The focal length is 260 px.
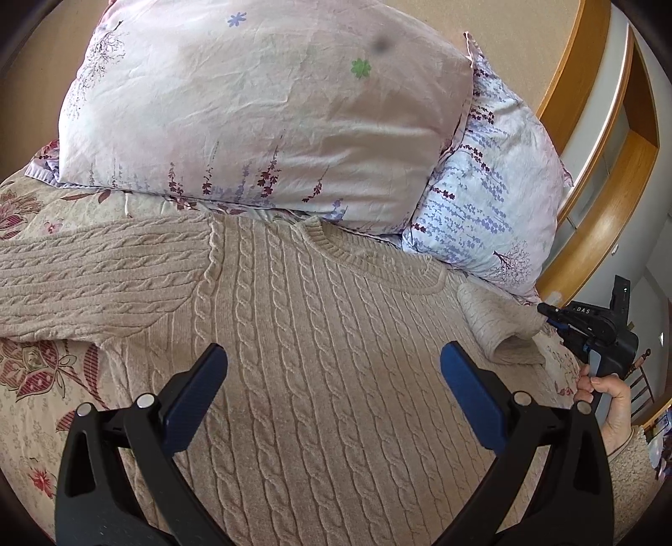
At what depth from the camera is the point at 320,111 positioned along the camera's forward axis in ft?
0.69

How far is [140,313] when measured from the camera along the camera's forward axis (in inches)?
5.25

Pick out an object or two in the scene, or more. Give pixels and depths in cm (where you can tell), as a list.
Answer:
- beige cable-knit sweater (318, 336)
- sleeve (499, 328): 25.1 cm

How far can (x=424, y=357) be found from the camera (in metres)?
0.22

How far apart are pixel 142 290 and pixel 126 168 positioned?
0.15 meters

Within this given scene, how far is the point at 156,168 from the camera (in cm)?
19.7

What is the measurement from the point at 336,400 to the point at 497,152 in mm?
436

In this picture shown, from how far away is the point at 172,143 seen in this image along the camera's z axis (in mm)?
184

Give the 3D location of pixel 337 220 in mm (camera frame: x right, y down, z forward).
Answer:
(4, -68, 322)

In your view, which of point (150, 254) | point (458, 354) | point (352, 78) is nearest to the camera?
point (458, 354)

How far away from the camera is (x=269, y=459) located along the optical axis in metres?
0.11

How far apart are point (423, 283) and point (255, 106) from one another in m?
0.28

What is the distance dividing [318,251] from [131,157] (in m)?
0.23

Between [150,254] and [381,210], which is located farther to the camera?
[381,210]

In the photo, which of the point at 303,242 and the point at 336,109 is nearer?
the point at 336,109

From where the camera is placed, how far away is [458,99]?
0.903 ft

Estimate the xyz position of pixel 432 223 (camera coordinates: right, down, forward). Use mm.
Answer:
(145, -76, 357)

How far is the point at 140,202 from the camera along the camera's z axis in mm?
212
